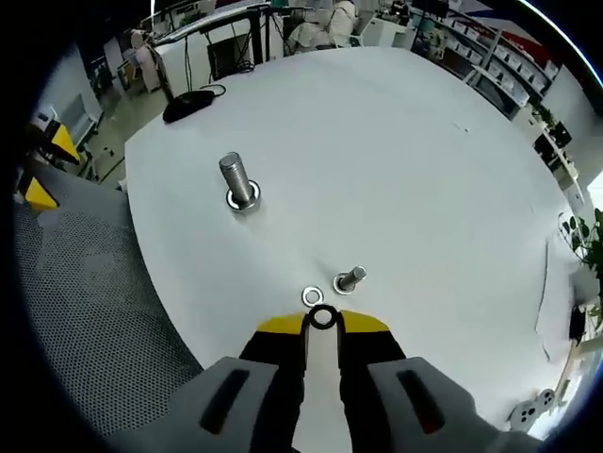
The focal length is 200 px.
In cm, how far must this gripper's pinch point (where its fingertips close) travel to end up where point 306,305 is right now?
4.5

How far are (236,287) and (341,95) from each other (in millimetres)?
349

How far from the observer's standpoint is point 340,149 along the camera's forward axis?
24.5cm

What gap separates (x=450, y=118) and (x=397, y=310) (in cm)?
43.0

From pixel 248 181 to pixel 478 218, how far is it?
0.992ft

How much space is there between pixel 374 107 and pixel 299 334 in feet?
1.178

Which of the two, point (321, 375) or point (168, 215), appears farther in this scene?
point (168, 215)

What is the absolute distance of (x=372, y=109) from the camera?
0.295 meters

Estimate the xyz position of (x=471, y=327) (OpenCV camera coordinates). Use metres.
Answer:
(0.184, 0.120, 0.156)

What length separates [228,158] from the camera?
0.478ft

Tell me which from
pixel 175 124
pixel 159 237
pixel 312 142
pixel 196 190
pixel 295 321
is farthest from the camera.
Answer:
pixel 175 124

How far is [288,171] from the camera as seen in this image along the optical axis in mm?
225

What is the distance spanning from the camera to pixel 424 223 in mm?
207

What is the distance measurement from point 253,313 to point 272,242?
7.1 centimetres

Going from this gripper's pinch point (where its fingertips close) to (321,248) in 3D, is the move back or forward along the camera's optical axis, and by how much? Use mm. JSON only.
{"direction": "forward", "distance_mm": 61}

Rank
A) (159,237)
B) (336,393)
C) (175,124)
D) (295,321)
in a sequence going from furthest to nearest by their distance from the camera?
(175,124) > (159,237) > (336,393) > (295,321)

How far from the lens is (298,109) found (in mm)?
281

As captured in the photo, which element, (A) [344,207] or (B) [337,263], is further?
(A) [344,207]

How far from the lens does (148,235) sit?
0.593ft

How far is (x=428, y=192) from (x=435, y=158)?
0.080 metres

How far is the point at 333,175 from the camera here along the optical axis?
8.89 inches

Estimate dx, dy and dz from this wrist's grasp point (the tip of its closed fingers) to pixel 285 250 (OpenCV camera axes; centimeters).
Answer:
(-3.9, -3.2, 5.8)

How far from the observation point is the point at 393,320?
162mm

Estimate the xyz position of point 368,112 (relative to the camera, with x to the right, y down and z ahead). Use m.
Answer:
(0.091, -0.190, 0.290)

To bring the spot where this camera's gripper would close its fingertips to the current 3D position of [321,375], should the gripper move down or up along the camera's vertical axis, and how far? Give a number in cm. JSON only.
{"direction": "down", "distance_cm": 7.6}

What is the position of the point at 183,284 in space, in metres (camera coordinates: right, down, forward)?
(-0.133, 0.060, 0.163)
